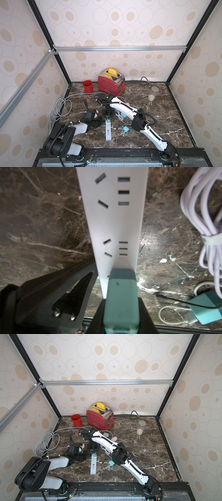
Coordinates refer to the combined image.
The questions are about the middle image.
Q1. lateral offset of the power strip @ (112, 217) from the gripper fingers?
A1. 0.7 cm to the left

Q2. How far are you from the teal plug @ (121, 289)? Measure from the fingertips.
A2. approximately 2.5 cm

